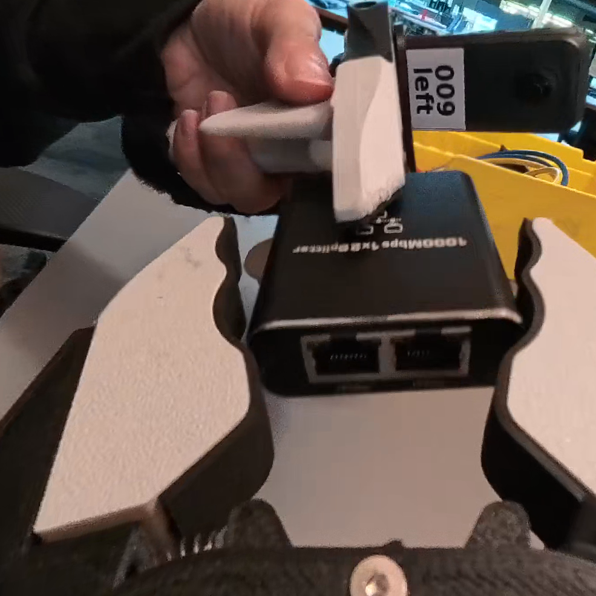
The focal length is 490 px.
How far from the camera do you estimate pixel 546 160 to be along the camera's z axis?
47.0cm

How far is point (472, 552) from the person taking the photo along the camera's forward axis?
0.054 meters

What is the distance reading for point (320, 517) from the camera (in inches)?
8.26

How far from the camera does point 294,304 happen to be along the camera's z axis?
3.84 inches

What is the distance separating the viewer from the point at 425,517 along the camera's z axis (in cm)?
21.9

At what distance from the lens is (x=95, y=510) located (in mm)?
69

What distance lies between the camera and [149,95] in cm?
23.4

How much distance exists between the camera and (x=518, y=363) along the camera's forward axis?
3.05 inches

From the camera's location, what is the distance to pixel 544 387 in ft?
0.239
